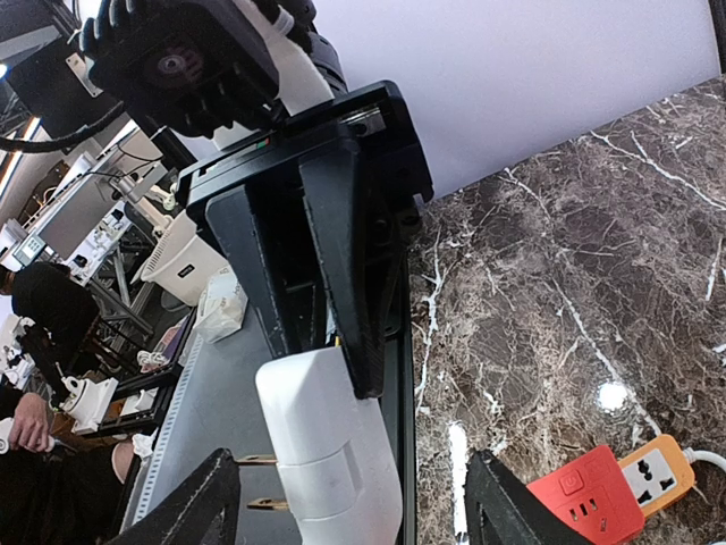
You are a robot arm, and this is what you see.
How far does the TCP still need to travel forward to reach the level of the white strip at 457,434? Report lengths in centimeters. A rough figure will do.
About 18 cm, forward only.
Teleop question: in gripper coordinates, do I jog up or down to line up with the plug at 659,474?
Move down.
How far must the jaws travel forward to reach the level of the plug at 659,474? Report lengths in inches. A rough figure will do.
About 2 in.
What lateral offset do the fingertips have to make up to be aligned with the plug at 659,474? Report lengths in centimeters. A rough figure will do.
21 cm right, approximately.
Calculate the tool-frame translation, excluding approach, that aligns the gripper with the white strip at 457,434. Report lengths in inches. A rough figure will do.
Go 4 in right and 8 in down.
